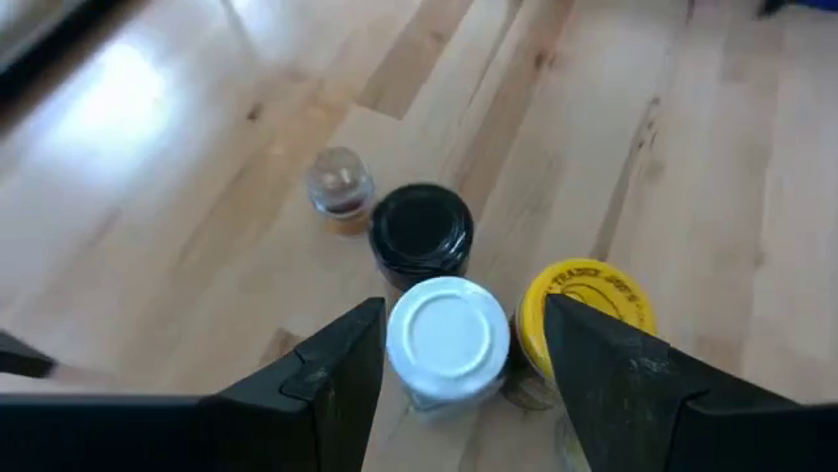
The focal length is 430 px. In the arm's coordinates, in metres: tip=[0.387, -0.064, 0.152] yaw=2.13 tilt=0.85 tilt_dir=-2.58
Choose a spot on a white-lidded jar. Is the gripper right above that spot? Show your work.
White-lidded jar: pixel (447, 325)
Spot straight below the gripper: (451, 357)
Offset right in the picture: about -0.001 m
Offset up in the picture: about 0.011 m
Picture right, in the arm's axes = (cos(yaw), sin(yaw)) = (cos(2.13), sin(2.13)) = (-0.531, 0.848)
Picture up, in the arm's axes = (-sin(yaw), cos(yaw)) = (-0.848, -0.531)
Move = offset right * picture right + offset up * picture up = -0.001 * (-0.531, 0.848) + 0.011 * (-0.848, -0.531) = (-0.009, -0.007) m
Target = tip + move = (0.387, -0.064) + (-0.009, -0.007) = (0.378, -0.071) m
Length of the move = sqrt((-0.009)^2 + (-0.007)^2) = 0.011 m
Lined up (within 0.02 m)? 0.011 < 0.02, so yes
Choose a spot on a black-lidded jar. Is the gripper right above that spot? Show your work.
Black-lidded jar: pixel (420, 222)
Spot straight below the gripper: (451, 357)
Offset right in the picture: about -0.011 m
Offset up in the picture: about 0.056 m
Picture right, in the arm's axes = (cos(yaw), sin(yaw)) = (cos(2.13), sin(2.13)) = (-0.531, 0.848)
Picture up, in the arm's axes = (-sin(yaw), cos(yaw)) = (-0.848, -0.531)
Move = offset right * picture right + offset up * picture up = -0.011 * (-0.531, 0.848) + 0.056 * (-0.848, -0.531) = (-0.042, -0.039) m
Target = tip + move = (0.387, -0.064) + (-0.042, -0.039) = (0.345, -0.103) m
Length of the move = sqrt((-0.042)^2 + (-0.039)^2) = 0.057 m
Lined up (within 0.02 m)? 0.057 >= 0.02, so no
